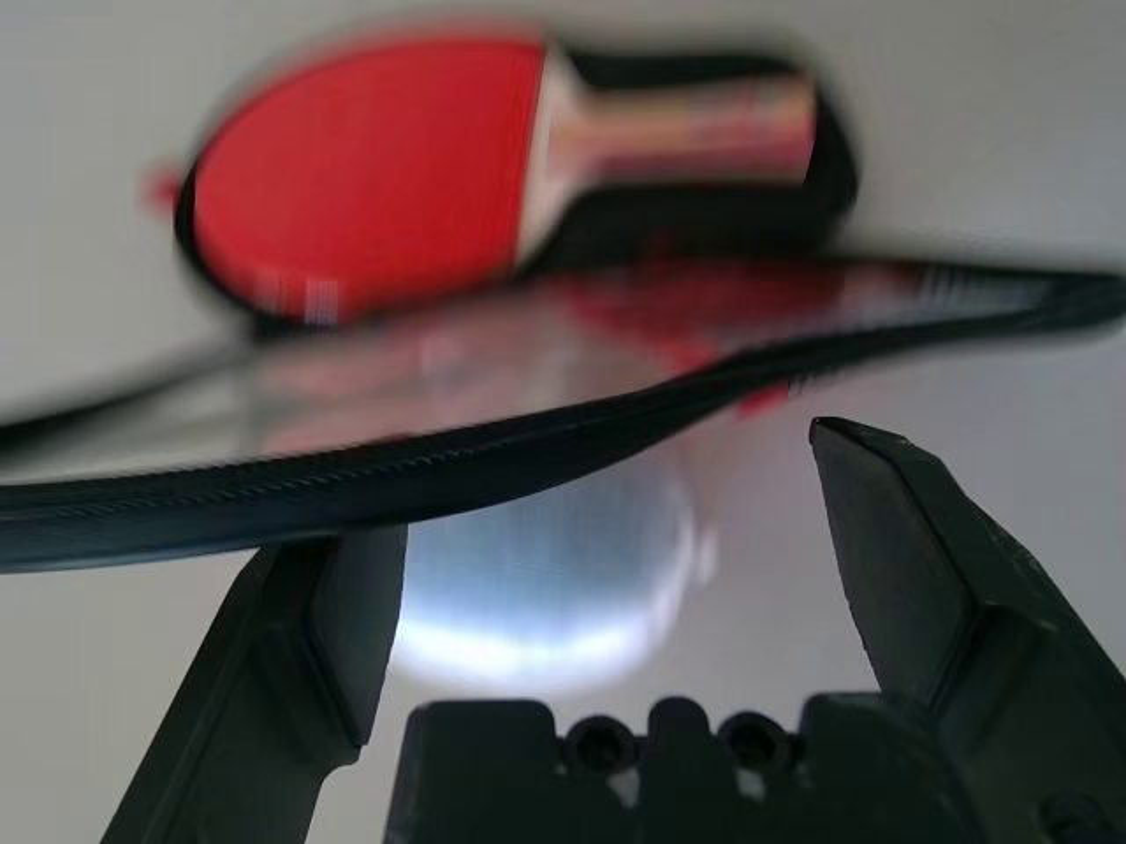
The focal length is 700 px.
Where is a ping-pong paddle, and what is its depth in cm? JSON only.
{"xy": [409, 166], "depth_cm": 29.7}
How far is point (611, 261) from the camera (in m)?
0.266
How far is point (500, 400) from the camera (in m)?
0.248
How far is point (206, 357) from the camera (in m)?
0.274
